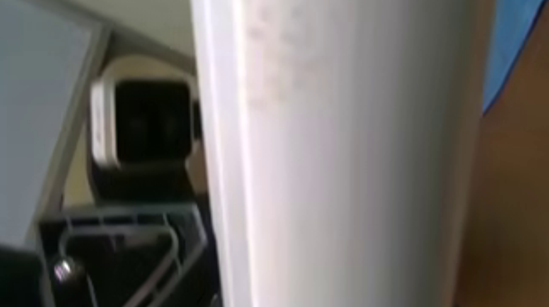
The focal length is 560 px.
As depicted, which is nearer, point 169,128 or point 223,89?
point 223,89

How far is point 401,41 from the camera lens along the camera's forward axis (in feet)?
0.16

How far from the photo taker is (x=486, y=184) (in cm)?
42.0

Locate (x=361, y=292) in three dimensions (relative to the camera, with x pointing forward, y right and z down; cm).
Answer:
(6.2, 1.0, 1.5)

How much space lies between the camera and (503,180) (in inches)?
16.01

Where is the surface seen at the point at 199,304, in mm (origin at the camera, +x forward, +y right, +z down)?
(192, -24, 50)

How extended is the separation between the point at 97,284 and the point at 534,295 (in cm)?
28.4

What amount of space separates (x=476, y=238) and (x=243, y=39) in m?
0.40

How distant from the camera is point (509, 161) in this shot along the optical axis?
40.7 cm

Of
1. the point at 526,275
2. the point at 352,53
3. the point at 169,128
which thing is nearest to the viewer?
the point at 352,53

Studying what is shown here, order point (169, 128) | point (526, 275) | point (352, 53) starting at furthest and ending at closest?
point (526, 275)
point (169, 128)
point (352, 53)

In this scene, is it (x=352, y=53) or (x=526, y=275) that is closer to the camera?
(x=352, y=53)

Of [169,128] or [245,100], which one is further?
[169,128]

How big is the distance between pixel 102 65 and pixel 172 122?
1.17 metres

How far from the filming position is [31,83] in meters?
1.30

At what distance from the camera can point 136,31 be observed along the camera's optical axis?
1.41 metres

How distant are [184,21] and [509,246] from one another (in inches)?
47.82

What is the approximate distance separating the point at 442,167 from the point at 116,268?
172 mm

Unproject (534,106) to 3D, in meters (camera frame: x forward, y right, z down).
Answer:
(0.402, 0.197, -0.036)

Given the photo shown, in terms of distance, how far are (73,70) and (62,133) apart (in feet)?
0.49

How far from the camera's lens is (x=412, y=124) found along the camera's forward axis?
0.175ft

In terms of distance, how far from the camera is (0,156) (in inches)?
50.28

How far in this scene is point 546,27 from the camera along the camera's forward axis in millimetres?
413
